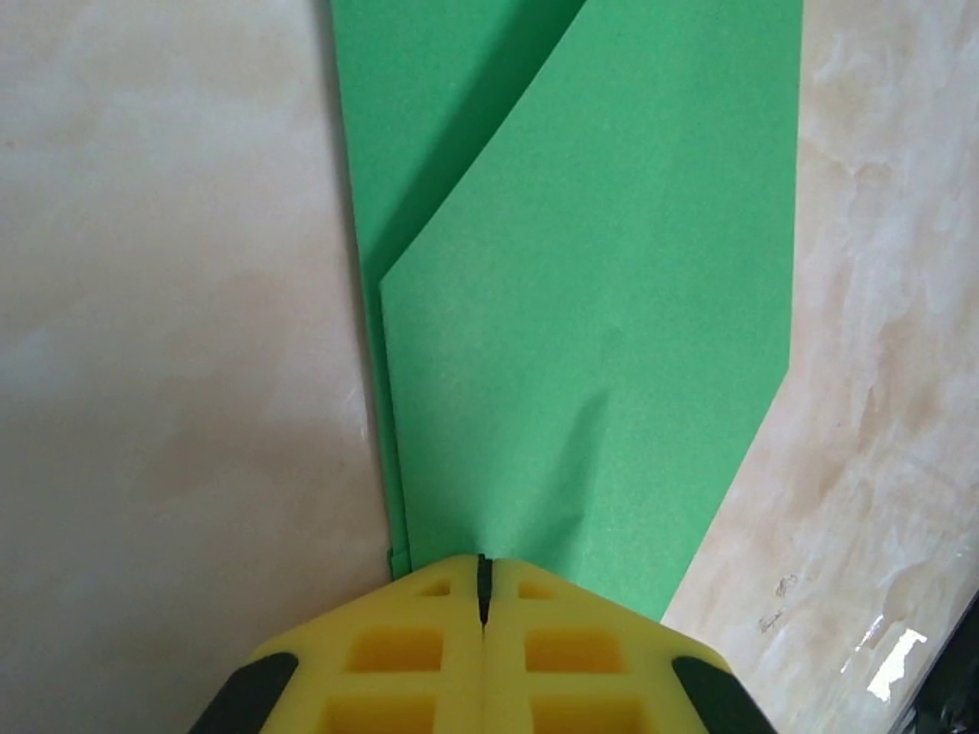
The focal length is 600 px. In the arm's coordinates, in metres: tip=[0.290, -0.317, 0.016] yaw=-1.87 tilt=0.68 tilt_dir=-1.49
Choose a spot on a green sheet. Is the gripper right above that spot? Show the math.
Green sheet: at (583, 347)
Where the gripper would land: (473, 583)
Gap right in the picture ≈ 0.019 m
Gap up in the picture ≈ 0.036 m
Picture right, in the arm's axes = (cos(yaw), sin(yaw)) = (cos(-1.87), sin(-1.87)) = (-0.295, -0.956)
Picture up, in the arm's axes = (-sin(yaw), cos(yaw)) = (0.956, -0.295)
Move = gap right × picture right + gap up × picture up = 0.019 × (-0.295, -0.956) + 0.036 × (0.956, -0.295) = (0.029, -0.029) m
Target = tip + move = (0.290, -0.317) + (0.029, -0.029) = (0.319, -0.346) m
Distance to move = √(0.029² + (-0.029)²) = 0.041 m
Lined up (within 0.02 m)? 0.041 ≥ 0.02, so no
